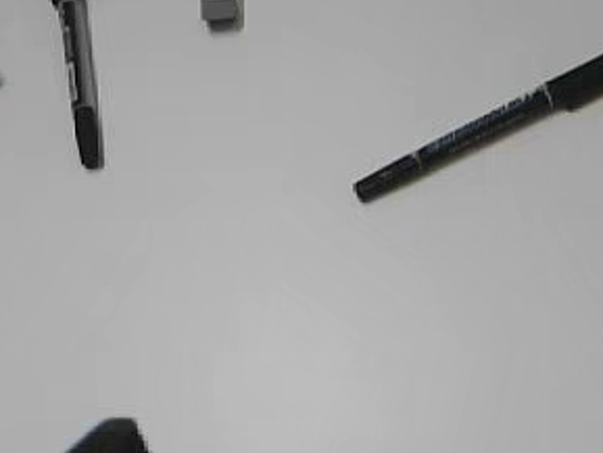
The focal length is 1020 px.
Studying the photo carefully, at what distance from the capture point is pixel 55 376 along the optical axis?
391mm

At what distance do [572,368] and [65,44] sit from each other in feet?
0.863

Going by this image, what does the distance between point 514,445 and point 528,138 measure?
0.133m

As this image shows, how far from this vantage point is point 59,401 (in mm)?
386

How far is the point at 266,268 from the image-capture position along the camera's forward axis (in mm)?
402

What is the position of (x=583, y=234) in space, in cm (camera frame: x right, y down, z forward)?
(10.9, 0.3, 38.7)

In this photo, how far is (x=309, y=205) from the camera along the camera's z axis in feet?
1.360

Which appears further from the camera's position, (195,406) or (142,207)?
(142,207)

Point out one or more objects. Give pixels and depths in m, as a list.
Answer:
- pen (499, 122): 0.414 m

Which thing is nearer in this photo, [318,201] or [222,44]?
[318,201]

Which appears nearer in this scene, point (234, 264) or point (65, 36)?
point (234, 264)

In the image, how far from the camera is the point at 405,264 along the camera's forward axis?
39.3 cm

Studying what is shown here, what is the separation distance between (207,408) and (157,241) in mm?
77

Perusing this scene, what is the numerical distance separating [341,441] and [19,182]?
0.594 feet

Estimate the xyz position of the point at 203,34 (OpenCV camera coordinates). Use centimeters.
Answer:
(-4.3, -8.6, 47.4)

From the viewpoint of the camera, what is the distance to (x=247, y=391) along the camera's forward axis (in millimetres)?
375

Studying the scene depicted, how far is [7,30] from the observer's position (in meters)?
0.493

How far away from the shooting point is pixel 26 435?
14.99 inches
